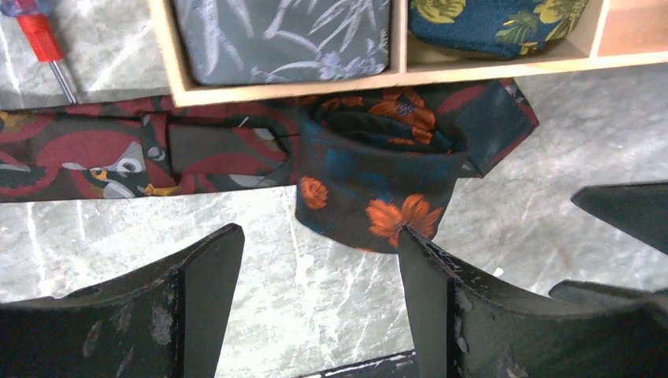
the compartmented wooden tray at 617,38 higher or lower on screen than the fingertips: higher
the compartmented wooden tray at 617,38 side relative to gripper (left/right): right
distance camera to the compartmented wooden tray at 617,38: 0.231 meters
